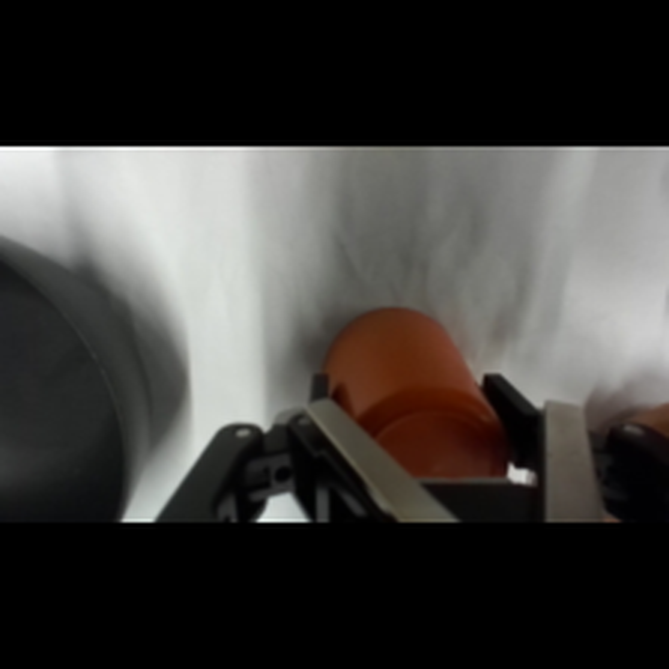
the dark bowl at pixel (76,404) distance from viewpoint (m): 0.20
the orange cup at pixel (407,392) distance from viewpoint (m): 0.12
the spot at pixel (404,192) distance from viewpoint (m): 0.17
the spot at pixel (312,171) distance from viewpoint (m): 0.17
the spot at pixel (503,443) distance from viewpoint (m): 0.12
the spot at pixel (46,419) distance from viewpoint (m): 0.20
